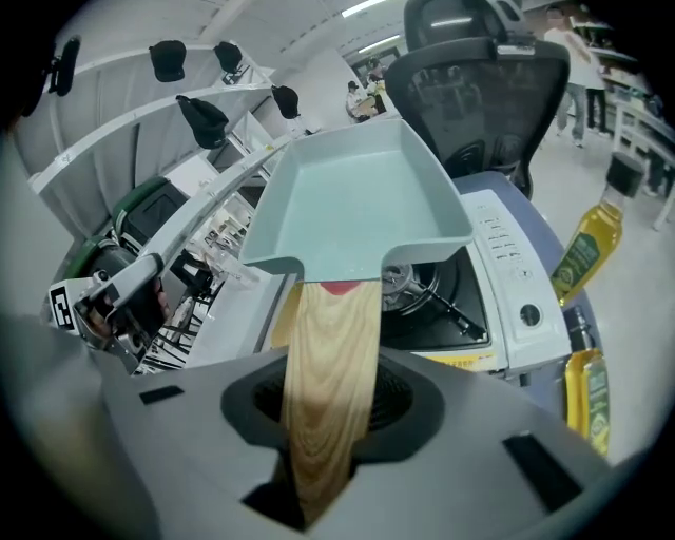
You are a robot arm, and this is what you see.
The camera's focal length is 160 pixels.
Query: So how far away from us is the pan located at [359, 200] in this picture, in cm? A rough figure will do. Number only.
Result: 15
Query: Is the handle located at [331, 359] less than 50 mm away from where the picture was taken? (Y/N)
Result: N
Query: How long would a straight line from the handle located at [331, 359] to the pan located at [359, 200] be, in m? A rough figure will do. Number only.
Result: 0.14
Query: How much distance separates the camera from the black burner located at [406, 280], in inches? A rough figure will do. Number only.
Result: 8
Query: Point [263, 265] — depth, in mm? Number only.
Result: 121
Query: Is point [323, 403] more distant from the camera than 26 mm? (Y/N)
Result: Y
